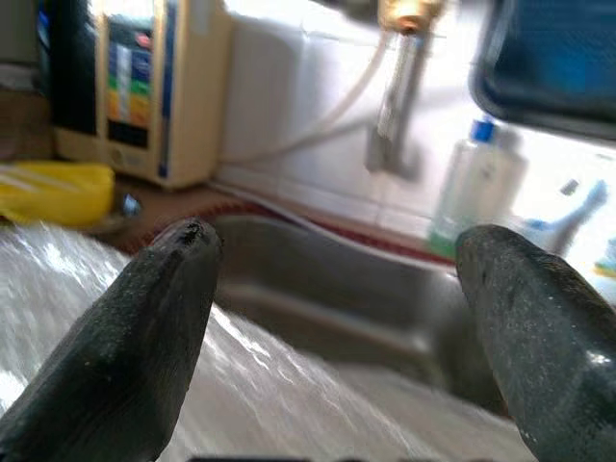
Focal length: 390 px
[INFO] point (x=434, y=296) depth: 22.3in
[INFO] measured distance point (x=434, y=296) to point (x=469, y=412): 13.1in
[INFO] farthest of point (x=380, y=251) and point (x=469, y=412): point (x=380, y=251)
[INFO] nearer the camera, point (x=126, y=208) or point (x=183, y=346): point (x=183, y=346)
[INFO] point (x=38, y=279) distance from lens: 11.0in
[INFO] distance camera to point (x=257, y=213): 24.8in
